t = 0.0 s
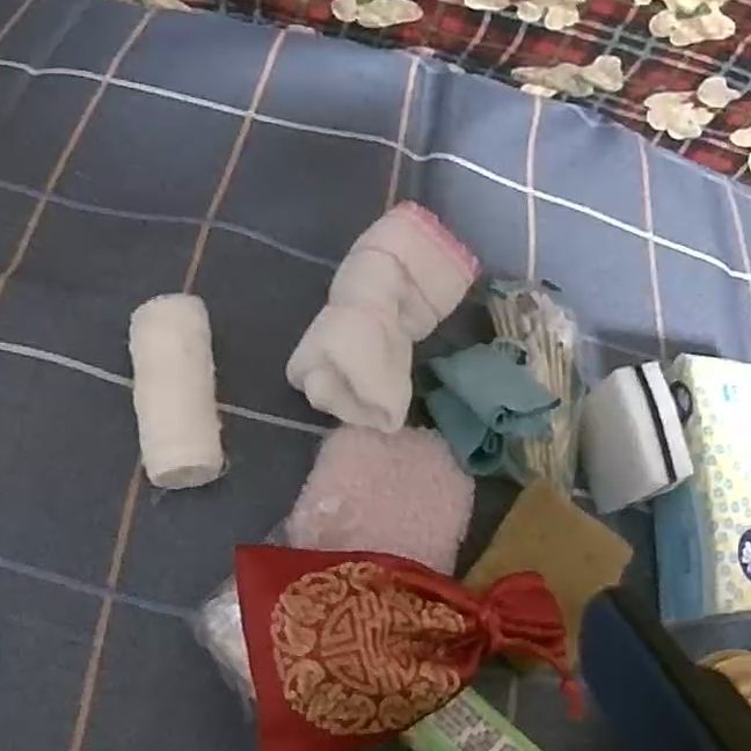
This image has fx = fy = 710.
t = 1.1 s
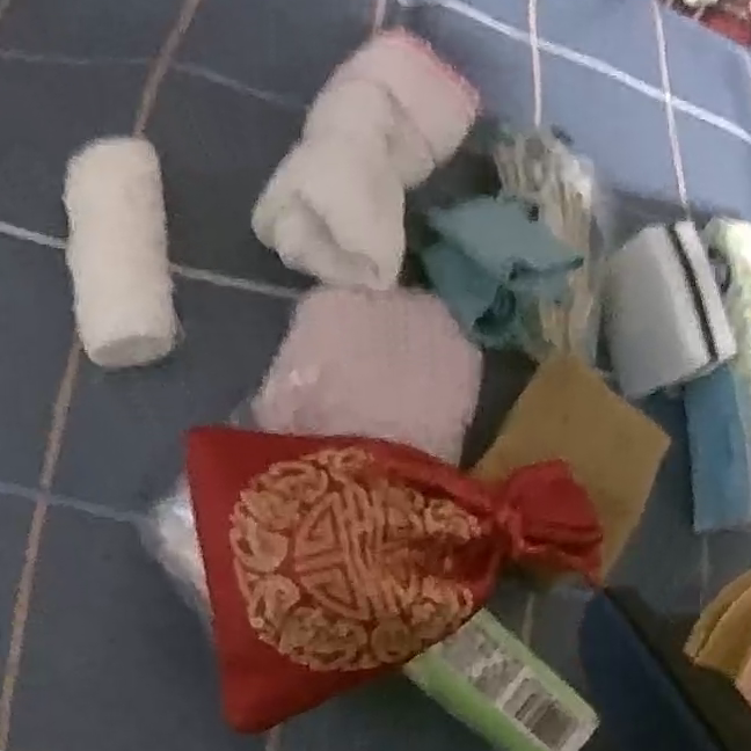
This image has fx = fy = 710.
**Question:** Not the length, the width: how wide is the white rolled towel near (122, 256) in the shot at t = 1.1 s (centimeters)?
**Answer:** 3.6

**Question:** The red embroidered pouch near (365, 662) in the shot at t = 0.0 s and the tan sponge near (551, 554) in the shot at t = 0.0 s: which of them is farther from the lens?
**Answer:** tan sponge

